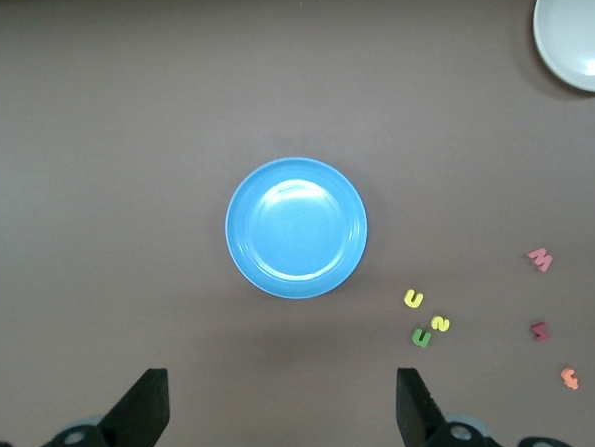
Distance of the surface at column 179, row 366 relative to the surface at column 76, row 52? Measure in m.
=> 0.481 metres
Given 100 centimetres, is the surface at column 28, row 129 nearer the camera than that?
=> yes
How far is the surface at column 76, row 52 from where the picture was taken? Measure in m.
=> 0.564 metres
